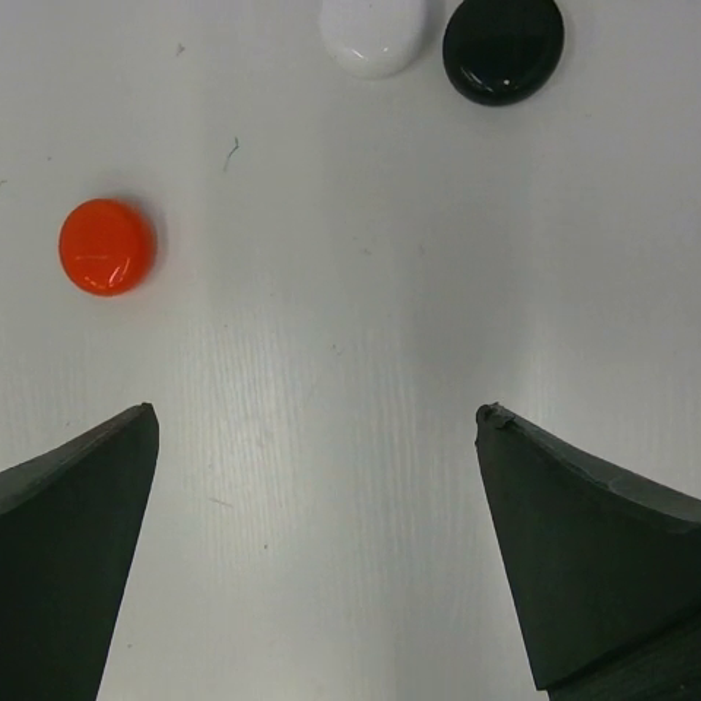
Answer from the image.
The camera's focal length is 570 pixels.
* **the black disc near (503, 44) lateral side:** Right.
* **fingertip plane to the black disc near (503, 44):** 6.5 in.
